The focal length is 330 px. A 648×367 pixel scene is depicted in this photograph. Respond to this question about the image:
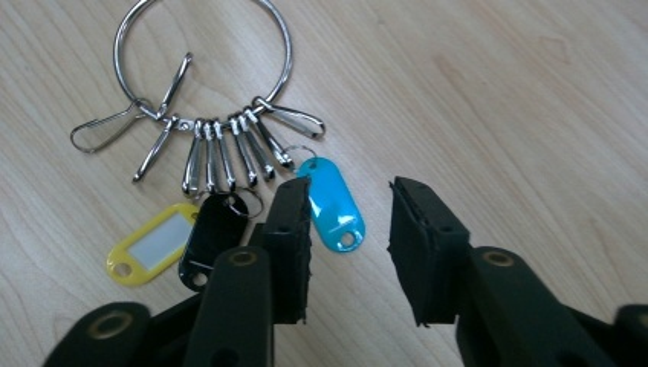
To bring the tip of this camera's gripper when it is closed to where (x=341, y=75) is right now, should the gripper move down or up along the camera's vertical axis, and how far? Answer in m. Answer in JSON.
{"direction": "up", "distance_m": 0.063}

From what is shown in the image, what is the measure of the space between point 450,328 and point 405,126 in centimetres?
10.1

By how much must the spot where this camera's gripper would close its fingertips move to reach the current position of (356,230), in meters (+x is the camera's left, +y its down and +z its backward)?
(-0.007, 0.016, -0.047)

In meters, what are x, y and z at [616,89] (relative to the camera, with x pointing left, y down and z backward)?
(-0.162, -0.052, -0.182)

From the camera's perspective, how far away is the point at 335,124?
0.554 feet

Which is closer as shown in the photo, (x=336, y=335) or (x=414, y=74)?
(x=336, y=335)

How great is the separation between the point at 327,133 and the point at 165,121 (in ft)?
0.26

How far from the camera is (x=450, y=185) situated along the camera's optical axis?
0.17m

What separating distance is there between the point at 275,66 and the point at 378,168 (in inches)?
2.94

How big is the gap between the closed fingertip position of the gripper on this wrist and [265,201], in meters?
0.06

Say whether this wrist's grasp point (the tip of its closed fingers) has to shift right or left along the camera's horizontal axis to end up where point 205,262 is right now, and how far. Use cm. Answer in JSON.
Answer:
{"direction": "left", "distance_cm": 6.2}

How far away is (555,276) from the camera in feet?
0.54

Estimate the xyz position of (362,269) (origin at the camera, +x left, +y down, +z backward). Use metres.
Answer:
(-0.019, 0.042, -0.159)

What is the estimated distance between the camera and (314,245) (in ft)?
0.52

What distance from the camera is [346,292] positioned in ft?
0.52

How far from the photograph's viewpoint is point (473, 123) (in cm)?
17.4

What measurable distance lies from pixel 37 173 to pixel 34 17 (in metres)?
0.08

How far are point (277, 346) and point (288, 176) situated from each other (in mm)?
79

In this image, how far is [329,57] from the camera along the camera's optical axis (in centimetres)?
17.4

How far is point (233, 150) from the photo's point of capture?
6.43 inches

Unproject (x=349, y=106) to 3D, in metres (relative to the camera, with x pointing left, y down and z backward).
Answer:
(-0.013, -0.039, -0.171)

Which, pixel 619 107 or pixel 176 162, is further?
pixel 619 107

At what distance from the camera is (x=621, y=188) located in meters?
0.17

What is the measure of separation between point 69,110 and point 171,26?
0.07 metres

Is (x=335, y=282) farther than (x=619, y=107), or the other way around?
(x=619, y=107)
